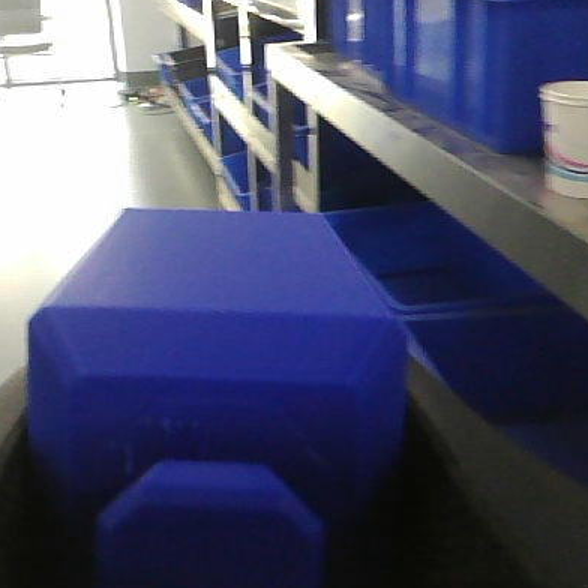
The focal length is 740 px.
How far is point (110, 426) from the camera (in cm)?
8.6
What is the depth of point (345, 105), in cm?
109.8
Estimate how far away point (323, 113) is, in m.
1.214
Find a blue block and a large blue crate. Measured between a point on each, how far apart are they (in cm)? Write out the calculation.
Blue block: at (200, 528), depth ~ 8.0 cm
Large blue crate: at (476, 45), depth ~ 82.9 cm
Gap in the image plane ~ 36.9 cm
Depth gap = 82.9 - 8.0 = 74.9 cm
Total distance = sqrt(gap in the image plane**2 + depth gap**2) = sqrt(36.9**2 + 74.9**2) = 83.5 cm
